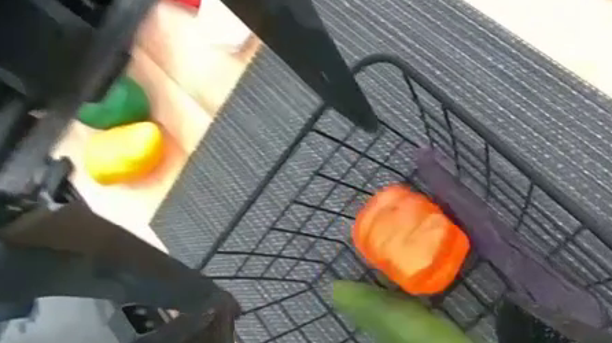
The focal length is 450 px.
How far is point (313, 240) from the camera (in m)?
0.395
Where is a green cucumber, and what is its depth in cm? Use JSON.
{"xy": [413, 334], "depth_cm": 27.4}
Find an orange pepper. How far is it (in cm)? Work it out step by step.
Location: (410, 243)
Edge pixels: (366, 204), (455, 278)
Size in the image = √((455 - 366)² + (278 - 204)²) = 116 px
True size ≈ 7.8 cm
Depth = focal length × true size / size in the image = 450 × 7.8 / 116 = 30.3 cm
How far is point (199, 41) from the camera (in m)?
0.469
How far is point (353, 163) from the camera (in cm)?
38.4
